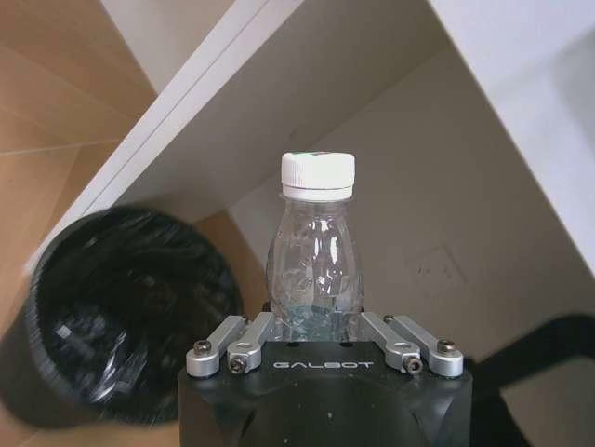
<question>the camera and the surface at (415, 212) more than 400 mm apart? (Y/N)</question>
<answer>Y</answer>
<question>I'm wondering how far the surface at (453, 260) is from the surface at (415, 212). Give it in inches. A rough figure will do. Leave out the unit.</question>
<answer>5</answer>
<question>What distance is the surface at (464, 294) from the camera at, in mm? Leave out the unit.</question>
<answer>706</answer>
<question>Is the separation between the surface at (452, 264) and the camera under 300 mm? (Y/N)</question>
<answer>N</answer>
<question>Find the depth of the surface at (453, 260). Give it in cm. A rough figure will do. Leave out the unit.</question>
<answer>70</answer>
